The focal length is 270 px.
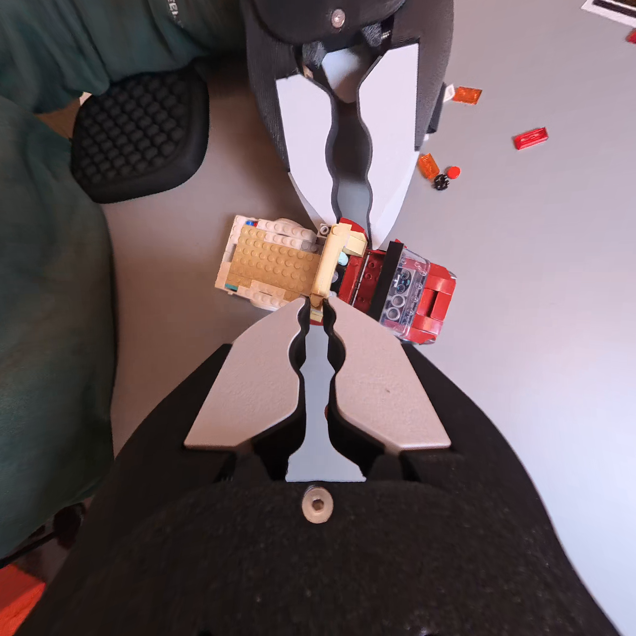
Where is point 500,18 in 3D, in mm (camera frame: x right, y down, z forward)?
(128, -210, 187)

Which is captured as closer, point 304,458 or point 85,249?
point 304,458

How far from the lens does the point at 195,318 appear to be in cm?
25.9

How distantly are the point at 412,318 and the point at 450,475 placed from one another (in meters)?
0.106

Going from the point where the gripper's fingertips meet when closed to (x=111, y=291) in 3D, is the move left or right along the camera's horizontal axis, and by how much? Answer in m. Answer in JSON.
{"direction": "left", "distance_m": 0.231}

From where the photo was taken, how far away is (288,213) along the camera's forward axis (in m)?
0.233

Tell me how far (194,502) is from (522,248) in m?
0.216

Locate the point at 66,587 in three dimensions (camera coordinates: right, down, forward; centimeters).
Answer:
(-4.1, 4.4, 4.3)

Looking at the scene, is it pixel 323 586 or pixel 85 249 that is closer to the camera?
pixel 323 586

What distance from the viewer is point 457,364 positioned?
0.183 meters

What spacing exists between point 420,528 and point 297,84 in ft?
0.579

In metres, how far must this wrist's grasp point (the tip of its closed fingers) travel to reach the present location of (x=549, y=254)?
0.153

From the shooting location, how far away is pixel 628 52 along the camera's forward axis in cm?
16.3

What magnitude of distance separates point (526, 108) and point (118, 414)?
44.0 centimetres

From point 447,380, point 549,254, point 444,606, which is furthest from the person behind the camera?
point 549,254

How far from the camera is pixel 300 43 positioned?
0.404 ft

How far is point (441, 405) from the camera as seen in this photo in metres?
0.073

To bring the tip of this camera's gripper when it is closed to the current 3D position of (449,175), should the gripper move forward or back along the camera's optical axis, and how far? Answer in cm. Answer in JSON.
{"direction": "forward", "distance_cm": 4.5}

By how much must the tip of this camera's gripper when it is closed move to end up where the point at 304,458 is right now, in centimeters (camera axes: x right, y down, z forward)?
(-1.0, 12.1, 7.0)

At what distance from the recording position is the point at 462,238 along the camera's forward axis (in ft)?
0.613

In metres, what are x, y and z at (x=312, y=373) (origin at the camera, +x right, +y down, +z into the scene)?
(-0.004, 0.045, 0.217)

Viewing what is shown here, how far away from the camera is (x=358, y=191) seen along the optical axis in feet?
0.700

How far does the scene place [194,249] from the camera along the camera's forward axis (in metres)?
0.264

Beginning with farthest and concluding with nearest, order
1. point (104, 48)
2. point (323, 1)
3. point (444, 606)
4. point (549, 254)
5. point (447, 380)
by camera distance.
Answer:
point (104, 48) → point (549, 254) → point (323, 1) → point (447, 380) → point (444, 606)

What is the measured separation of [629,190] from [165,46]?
37.0 cm

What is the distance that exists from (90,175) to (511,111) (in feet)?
1.297

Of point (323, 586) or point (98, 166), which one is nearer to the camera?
point (323, 586)
